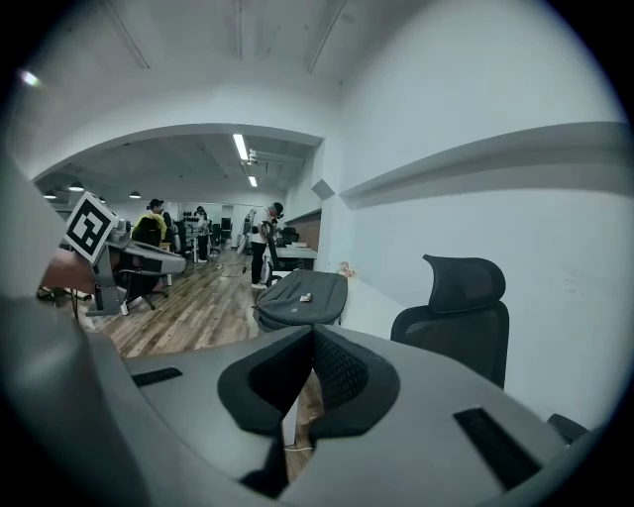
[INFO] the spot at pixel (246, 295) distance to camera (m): 2.1
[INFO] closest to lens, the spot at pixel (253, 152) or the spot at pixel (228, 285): spot at pixel (228, 285)
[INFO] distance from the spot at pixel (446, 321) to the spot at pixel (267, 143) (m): 4.0
